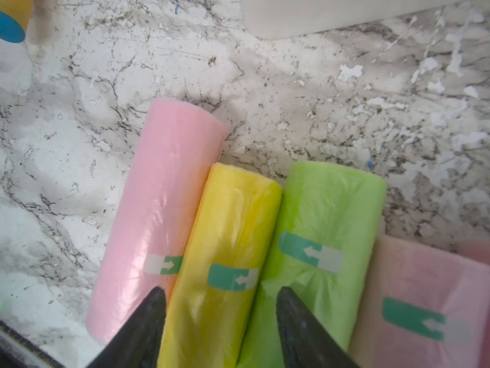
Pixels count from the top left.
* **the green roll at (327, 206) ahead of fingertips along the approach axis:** 0.8 in
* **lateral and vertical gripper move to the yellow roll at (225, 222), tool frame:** Right 0.2 in, then up 1.0 in
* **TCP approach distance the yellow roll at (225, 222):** 0.8 in
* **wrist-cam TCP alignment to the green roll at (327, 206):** Right 2.0 in, then up 1.4 in
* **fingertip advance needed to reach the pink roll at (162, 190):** 1.5 in
